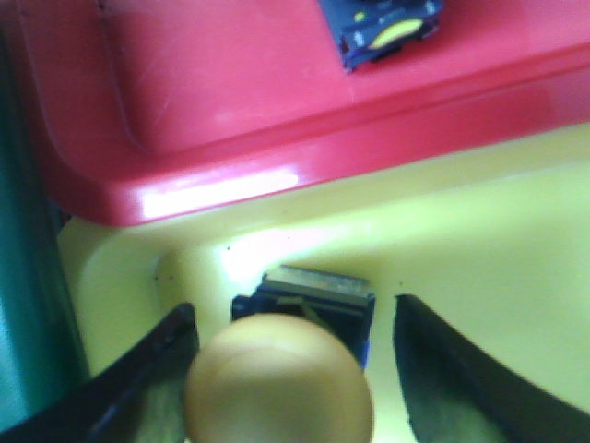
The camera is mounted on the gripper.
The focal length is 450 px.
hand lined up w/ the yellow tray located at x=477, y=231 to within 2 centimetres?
Nope
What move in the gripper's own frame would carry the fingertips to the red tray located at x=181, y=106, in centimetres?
4.4 to the left, then 4.8 up, then 7.1 forward
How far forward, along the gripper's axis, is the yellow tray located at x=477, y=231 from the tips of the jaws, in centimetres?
4.3
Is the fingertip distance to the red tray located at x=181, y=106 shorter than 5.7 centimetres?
Nope
